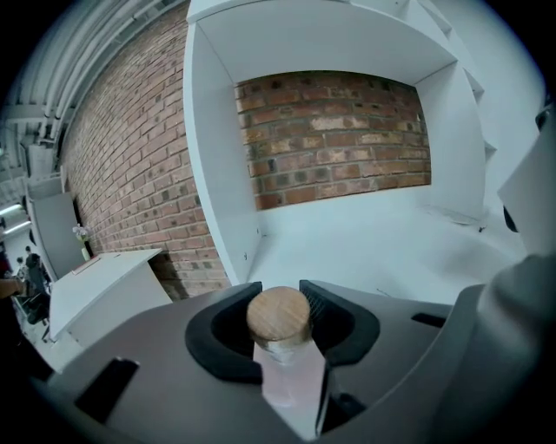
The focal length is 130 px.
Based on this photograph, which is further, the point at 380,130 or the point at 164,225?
the point at 164,225

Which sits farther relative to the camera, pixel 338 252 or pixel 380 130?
pixel 380 130

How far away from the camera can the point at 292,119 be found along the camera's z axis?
14.79 inches

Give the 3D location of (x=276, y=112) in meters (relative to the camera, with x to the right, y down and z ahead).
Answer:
(-0.009, -0.366, 0.369)

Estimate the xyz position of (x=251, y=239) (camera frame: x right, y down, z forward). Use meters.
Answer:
(-0.064, 0.045, 0.296)

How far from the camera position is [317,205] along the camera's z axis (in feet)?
1.271

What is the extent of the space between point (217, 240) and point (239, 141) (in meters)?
0.265

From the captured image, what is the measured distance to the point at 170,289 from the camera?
0.628 metres

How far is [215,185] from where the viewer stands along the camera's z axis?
174mm

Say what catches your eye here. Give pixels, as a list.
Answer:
- cork stopper (280,315)

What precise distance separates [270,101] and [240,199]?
380mm

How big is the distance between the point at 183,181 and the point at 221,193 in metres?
0.403

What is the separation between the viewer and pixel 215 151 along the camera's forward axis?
0.180 m

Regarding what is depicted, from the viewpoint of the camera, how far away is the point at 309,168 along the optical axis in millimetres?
425

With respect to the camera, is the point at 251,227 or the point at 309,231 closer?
the point at 251,227

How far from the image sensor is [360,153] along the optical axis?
0.400 metres

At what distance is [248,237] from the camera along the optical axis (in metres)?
0.281

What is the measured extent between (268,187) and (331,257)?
1.009ft
